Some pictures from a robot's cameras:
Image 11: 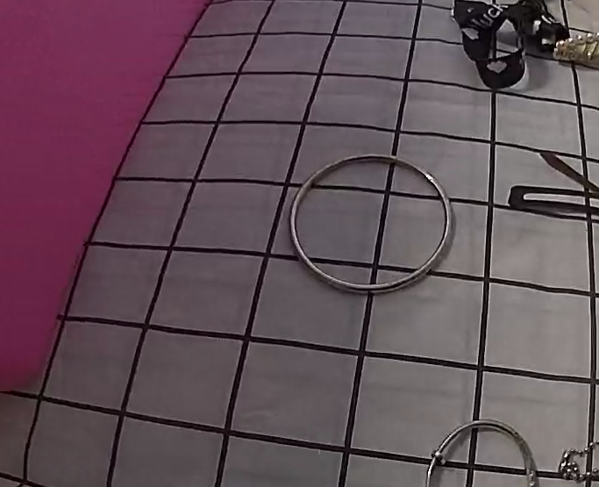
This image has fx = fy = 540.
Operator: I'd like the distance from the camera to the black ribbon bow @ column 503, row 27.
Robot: 29.3 cm
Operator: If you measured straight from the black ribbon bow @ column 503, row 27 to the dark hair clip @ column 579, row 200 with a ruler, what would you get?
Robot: 13.3 cm
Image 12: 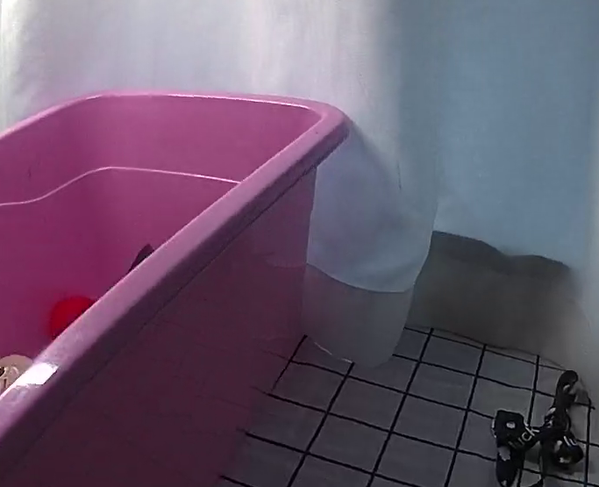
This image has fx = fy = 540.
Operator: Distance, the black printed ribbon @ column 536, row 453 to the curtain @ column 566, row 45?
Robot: 27.8 cm
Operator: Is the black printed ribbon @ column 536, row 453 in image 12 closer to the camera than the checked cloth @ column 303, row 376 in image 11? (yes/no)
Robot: no
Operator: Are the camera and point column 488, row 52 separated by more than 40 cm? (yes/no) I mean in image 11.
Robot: no
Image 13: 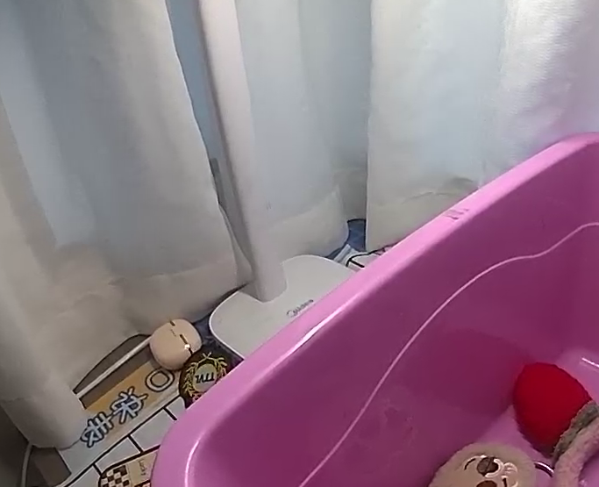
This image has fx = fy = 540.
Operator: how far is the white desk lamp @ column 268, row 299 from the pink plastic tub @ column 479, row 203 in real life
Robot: 26.0 cm
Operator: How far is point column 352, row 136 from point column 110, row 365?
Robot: 31.7 cm
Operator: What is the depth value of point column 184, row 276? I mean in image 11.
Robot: 23.0 cm
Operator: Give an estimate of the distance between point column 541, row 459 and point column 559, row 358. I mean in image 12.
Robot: 11.3 cm
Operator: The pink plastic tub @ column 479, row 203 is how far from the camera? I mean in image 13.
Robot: 25.3 cm
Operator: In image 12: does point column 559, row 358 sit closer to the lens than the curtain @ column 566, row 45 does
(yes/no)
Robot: no
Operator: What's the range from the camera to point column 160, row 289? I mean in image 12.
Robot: 17.7 cm
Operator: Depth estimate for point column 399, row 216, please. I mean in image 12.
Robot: 34.2 cm
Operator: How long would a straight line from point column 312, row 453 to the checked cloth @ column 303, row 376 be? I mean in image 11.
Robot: 3.0 cm
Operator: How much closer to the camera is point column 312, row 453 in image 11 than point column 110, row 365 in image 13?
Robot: 29.8 cm
